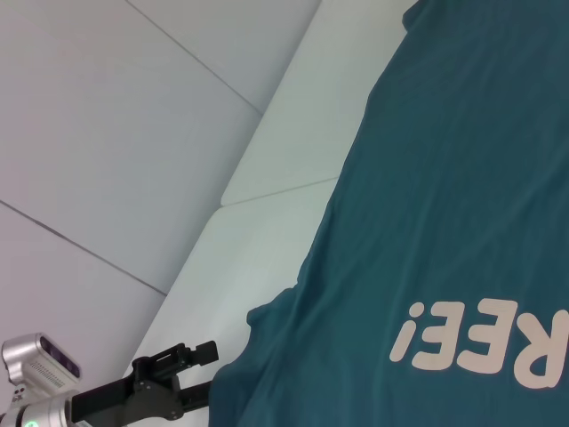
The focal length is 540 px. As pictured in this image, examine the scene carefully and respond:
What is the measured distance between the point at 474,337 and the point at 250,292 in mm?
335

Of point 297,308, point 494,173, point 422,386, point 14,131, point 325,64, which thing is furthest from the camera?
point 325,64

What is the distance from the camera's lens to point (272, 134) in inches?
35.55

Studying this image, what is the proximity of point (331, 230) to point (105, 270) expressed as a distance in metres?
0.434

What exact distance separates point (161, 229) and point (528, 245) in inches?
25.41

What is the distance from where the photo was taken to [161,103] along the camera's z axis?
35.71 inches

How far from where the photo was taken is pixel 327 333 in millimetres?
494

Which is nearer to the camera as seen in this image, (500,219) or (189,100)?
(500,219)

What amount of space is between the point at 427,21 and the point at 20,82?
57.1 cm

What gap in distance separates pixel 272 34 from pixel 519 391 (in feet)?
2.829

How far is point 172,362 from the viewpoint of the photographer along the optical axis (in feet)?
1.728

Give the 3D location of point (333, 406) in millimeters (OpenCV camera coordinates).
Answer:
(36, 154, 438)

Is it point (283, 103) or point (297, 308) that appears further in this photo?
point (283, 103)

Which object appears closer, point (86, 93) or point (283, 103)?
point (86, 93)

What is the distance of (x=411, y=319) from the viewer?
16.82 inches

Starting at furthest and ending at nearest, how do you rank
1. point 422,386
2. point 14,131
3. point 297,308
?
1. point 14,131
2. point 297,308
3. point 422,386

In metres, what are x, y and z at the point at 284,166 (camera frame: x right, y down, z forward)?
(-0.008, -0.071, 0.792)

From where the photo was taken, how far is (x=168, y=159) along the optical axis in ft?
2.983

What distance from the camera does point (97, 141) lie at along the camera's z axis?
0.845 meters

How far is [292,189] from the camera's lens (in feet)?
2.391

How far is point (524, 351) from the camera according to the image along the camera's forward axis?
0.339 metres

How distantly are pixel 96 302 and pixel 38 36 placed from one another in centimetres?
40.6

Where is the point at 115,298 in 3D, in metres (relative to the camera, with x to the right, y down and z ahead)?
(-0.278, 0.132, 0.862)
